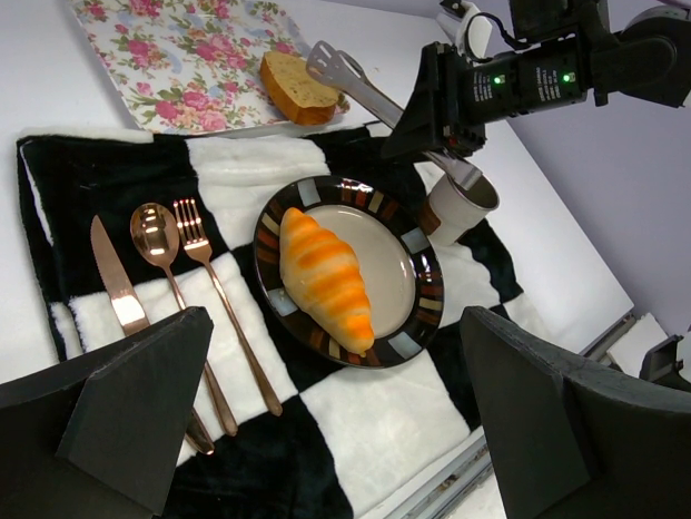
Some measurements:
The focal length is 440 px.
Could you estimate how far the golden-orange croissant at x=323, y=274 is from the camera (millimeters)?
The golden-orange croissant at x=323, y=274 sits about 392 mm away.
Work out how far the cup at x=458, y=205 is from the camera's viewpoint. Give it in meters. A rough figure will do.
Maybe 0.51 m.
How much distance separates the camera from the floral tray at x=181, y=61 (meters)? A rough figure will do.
Estimated at 0.52 m.
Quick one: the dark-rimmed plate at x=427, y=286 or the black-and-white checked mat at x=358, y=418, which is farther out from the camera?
The farther one is the dark-rimmed plate.
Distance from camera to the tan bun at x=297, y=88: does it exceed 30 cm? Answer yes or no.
Yes.
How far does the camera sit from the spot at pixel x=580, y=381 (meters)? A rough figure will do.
Around 0.08 m.
